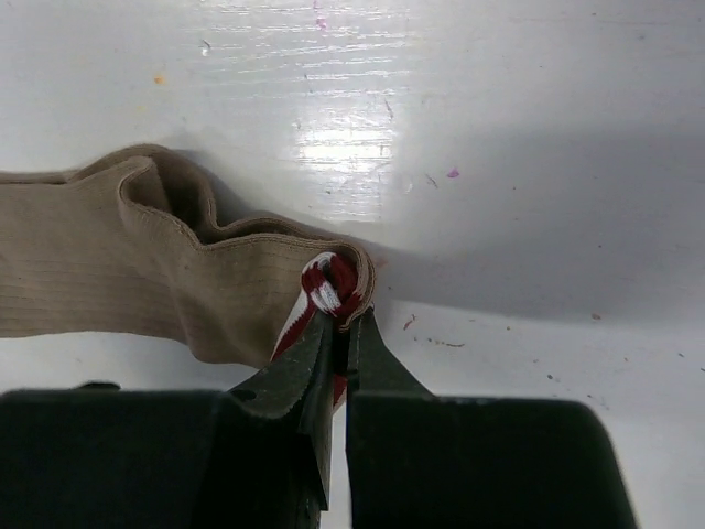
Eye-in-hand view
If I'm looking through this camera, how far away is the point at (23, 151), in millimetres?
Around 169 mm
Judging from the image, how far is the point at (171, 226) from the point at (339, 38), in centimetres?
Around 8.6 cm
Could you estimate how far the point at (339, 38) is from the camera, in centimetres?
Around 11.6 cm
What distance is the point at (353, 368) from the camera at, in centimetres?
Around 9.1 cm
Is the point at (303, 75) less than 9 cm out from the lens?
No
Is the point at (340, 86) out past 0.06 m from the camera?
Yes
